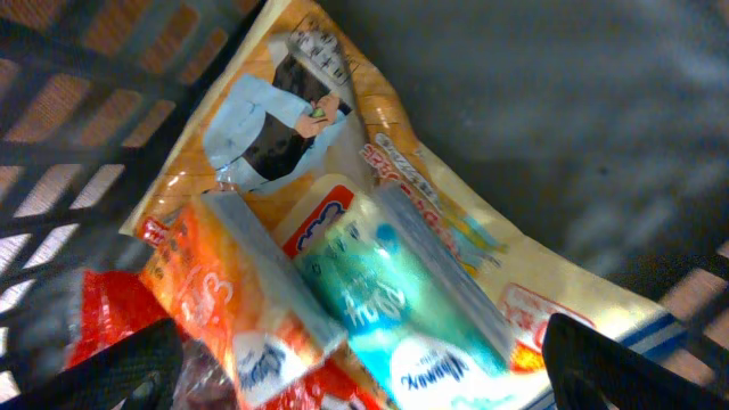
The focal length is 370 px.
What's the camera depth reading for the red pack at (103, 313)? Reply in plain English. Around 14.6 centimetres.
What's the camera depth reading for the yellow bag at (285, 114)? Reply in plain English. Around 14.5 centimetres.
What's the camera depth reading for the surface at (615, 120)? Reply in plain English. Around 17.7 centimetres.
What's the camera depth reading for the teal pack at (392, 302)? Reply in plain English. Around 12.5 centimetres.
